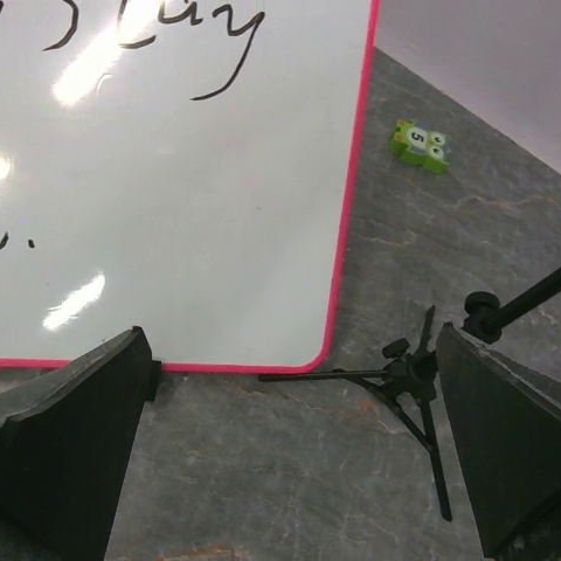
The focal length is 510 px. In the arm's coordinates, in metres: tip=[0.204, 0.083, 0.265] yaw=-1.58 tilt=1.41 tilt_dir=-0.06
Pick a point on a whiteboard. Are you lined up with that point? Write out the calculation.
Whiteboard: at (193, 210)
Going straight down, the gripper lands at: (198, 473)
Gap right in the image ≈ -0.029 m
Gap up in the image ≈ 0.154 m
Image right, in the arm's axes = (cos(yaw), sin(yaw)) = (cos(-1.58), sin(-1.58)) = (-0.009, -1.000)
Image up, in the arm's axes = (-sin(yaw), cos(yaw)) = (1.000, -0.009)
Move = gap right × image right + gap up × image up = -0.029 × (-0.009, -1.000) + 0.154 × (1.000, -0.009) = (0.154, 0.028) m
Goal = tip + move = (0.204, 0.083) + (0.154, 0.028) = (0.358, 0.111) m
Length of the move = √(0.154² + 0.028²) = 0.157 m
Lined up (within 0.02 m)? 0.157 ≥ 0.02, so no
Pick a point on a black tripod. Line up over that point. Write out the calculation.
Black tripod: at (415, 374)
Going straight down, the gripper lands at: (198, 473)
Gap right in the image ≈ 0.144 m
Gap up in the image ≈ 0.064 m
Image right, in the arm's axes = (cos(yaw), sin(yaw)) = (cos(-1.58), sin(-1.58)) = (-0.009, -1.000)
Image up, in the arm's axes = (-sin(yaw), cos(yaw)) = (1.000, -0.009)
Move = gap right × image right + gap up × image up = 0.144 × (-0.009, -1.000) + 0.064 × (1.000, -0.009) = (0.063, -0.145) m
Goal = tip + move = (0.204, 0.083) + (0.063, -0.145) = (0.267, -0.062) m
Length of the move = √(0.063² + (-0.145)²) = 0.158 m
Lined up before moving (within 0.02 m)? 0.158 ≥ 0.02, so no
